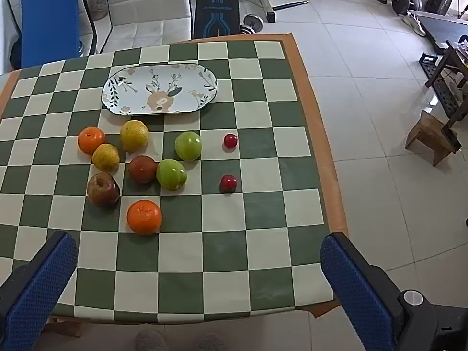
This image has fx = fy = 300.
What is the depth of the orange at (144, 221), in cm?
54.0
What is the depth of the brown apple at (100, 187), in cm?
55.7
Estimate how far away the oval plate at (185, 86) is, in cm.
72.0
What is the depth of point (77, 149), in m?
0.629
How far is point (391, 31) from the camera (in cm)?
195.5
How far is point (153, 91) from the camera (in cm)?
69.3
